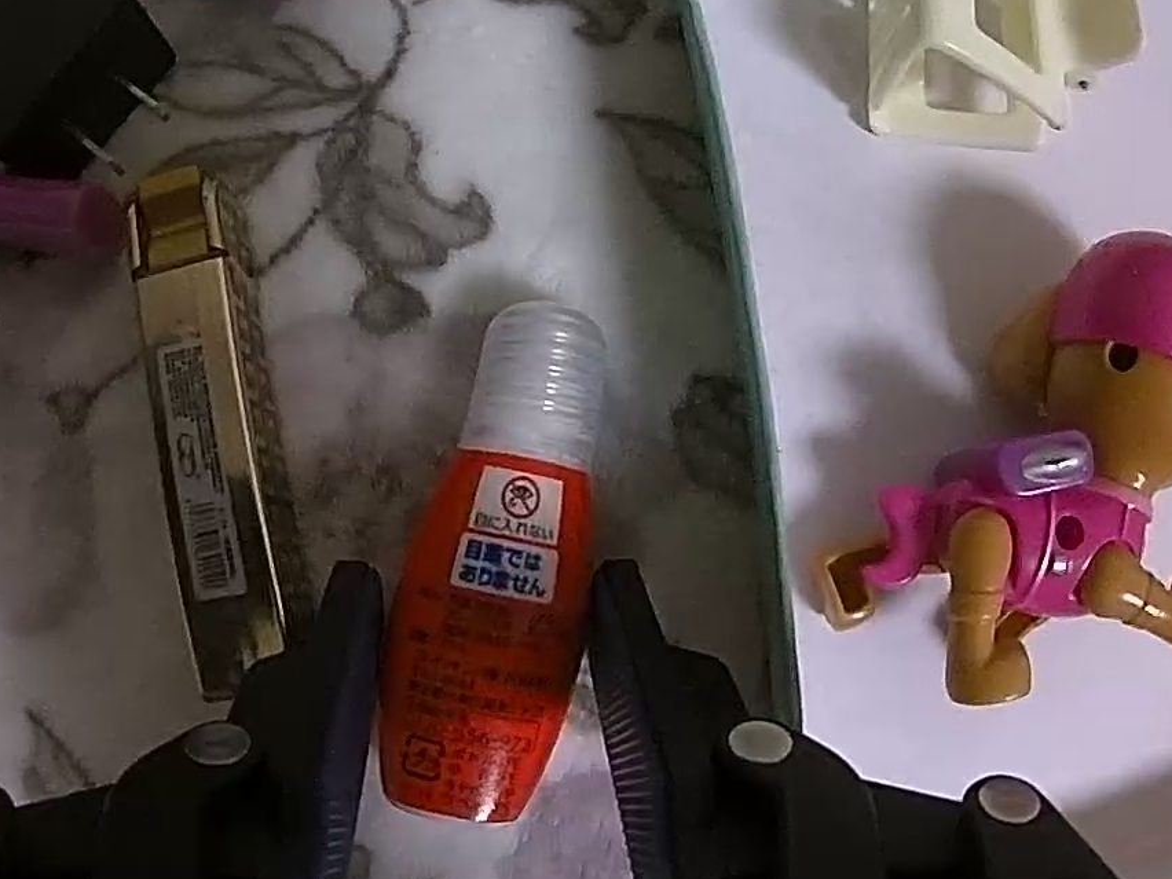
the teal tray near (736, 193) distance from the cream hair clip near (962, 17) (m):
0.052
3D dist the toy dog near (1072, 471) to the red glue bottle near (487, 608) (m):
0.082
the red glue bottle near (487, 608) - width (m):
0.026
